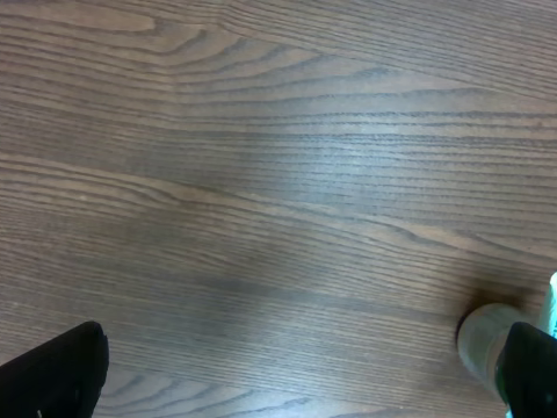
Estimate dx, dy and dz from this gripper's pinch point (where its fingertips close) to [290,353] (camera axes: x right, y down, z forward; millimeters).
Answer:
(6, 88, 223)

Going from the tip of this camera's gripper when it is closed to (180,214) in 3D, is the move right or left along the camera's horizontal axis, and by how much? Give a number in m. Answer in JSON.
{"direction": "left", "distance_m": 0.082}

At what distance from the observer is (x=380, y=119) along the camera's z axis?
0.302 metres

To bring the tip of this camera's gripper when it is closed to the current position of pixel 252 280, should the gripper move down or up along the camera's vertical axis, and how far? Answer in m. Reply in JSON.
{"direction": "down", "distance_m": 0.025}

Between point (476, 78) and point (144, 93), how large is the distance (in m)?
0.267

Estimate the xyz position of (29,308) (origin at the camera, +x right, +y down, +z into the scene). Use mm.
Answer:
(-201, 80, 313)

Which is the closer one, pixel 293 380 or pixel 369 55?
pixel 369 55

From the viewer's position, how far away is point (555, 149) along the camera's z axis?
1.001ft

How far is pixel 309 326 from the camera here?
316 millimetres

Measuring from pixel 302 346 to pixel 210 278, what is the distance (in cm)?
9.6

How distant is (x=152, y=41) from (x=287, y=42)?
104 mm

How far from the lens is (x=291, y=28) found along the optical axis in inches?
11.67

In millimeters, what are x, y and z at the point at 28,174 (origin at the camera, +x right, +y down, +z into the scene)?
(-195, -27, 304)

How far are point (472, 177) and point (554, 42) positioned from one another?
0.426 feet

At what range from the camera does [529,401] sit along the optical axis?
0.074 metres

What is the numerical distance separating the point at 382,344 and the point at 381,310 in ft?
0.098

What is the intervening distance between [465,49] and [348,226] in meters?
0.174

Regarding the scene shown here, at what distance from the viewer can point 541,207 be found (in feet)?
1.014

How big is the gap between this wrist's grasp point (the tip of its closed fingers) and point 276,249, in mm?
215

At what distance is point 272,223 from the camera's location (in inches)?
12.15

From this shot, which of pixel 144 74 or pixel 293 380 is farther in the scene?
pixel 293 380

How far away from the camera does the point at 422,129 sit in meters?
0.303

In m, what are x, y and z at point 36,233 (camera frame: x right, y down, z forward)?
(-0.192, 0.020, 0.308)

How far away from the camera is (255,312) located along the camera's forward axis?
1.032ft
